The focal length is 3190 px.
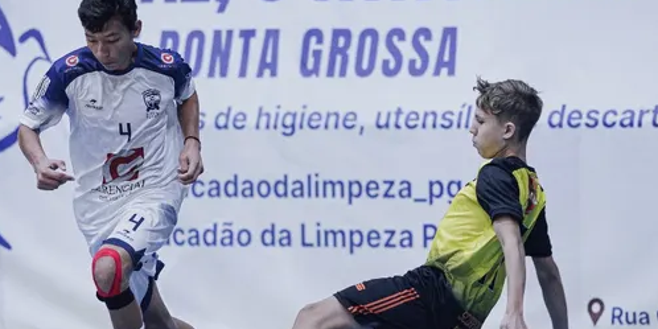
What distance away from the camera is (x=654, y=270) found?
2019 cm

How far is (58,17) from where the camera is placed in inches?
861

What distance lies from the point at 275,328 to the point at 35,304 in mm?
1809

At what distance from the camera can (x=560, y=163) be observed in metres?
20.4

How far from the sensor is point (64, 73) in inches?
542

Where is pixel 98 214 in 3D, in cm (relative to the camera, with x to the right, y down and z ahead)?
(-103, 22, 1421)

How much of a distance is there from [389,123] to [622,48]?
1630 mm

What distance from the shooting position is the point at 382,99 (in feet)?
68.8

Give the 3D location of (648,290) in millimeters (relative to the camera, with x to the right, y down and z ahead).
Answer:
(2016, 793, 20183)

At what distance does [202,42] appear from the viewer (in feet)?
70.4

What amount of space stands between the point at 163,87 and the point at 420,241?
272 inches

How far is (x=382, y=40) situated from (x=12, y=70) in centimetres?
267

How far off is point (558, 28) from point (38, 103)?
24.1ft

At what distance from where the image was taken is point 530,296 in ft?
66.9

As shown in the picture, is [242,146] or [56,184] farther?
[242,146]

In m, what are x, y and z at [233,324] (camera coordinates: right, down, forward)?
(-0.64, 1.06, 21.17)

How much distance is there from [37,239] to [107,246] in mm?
8743

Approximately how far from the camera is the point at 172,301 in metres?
21.4

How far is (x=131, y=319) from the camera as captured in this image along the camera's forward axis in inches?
534

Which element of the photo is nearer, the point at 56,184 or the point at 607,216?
the point at 56,184
